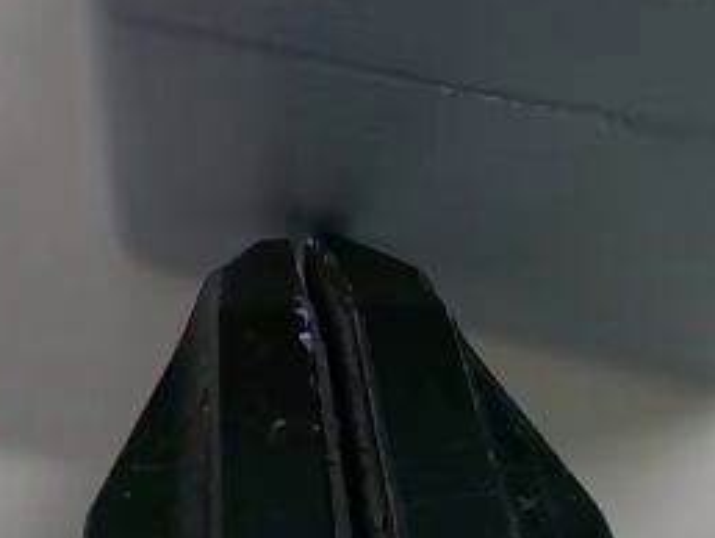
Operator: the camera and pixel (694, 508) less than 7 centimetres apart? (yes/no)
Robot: no
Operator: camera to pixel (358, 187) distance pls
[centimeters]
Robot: 8.7
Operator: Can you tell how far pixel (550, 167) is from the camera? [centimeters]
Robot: 8.1
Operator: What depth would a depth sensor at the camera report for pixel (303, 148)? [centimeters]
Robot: 8.3
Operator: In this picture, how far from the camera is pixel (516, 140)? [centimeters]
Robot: 7.9
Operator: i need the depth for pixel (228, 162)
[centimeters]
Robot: 8.7
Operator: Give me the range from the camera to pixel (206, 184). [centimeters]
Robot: 9.1
